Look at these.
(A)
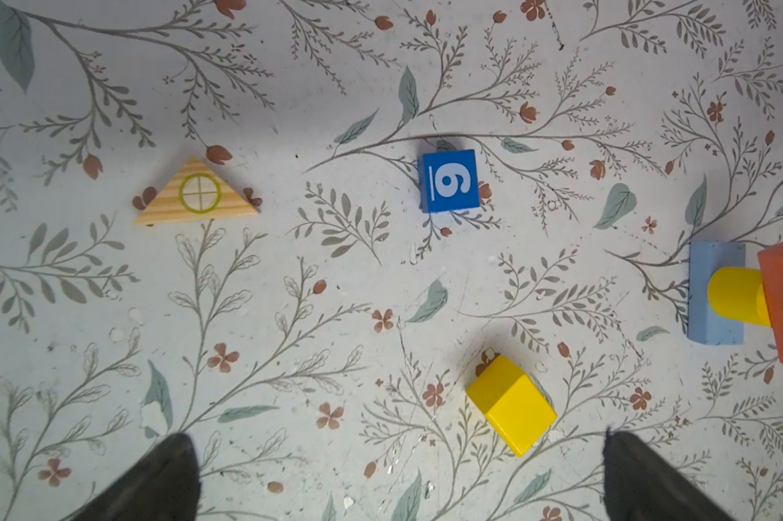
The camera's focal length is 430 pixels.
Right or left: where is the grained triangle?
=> left
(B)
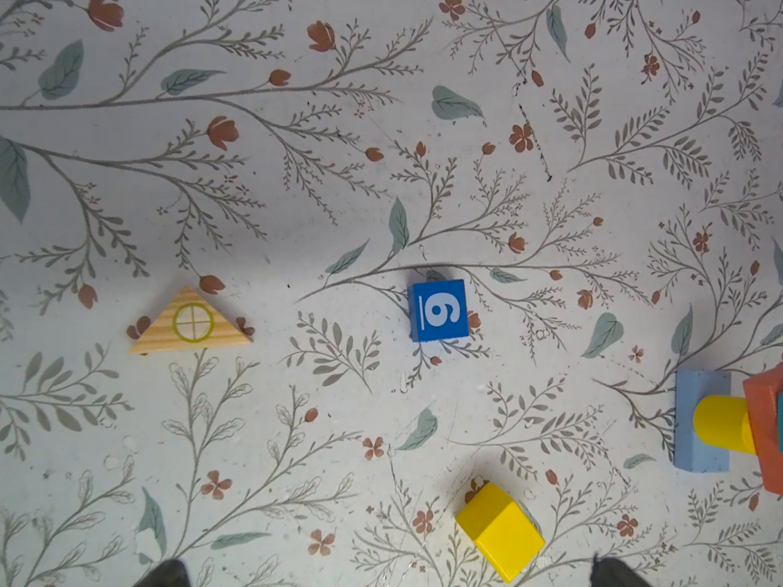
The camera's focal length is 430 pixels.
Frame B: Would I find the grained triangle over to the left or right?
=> left
